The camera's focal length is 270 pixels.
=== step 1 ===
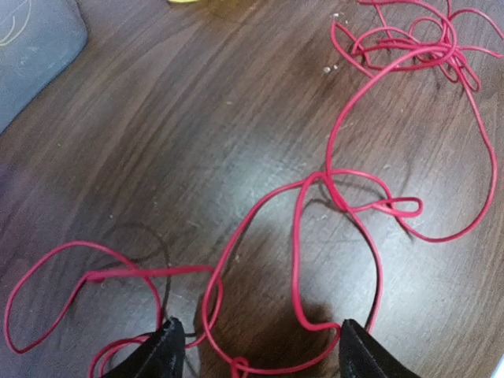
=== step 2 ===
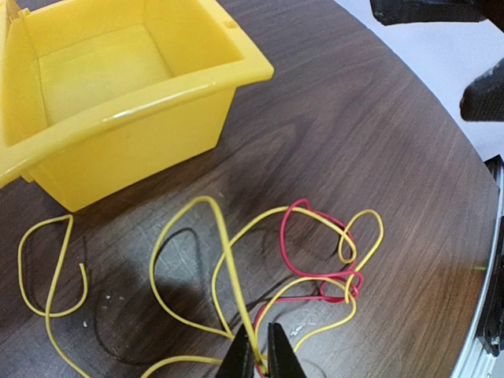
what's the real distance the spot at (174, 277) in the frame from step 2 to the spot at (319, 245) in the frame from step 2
9.5 centimetres

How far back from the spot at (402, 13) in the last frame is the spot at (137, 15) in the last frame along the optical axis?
9.7 centimetres

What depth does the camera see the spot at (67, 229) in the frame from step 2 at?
12.6 centimetres

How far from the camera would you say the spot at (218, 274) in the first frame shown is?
11.0 centimetres

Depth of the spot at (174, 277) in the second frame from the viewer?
13.9 centimetres

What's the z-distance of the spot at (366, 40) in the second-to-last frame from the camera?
13.1 centimetres

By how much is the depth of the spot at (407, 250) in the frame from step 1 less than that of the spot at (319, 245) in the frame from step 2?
6.5 centimetres

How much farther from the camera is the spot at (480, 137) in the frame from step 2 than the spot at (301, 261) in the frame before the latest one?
22.6 centimetres

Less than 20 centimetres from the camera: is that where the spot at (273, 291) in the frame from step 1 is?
yes

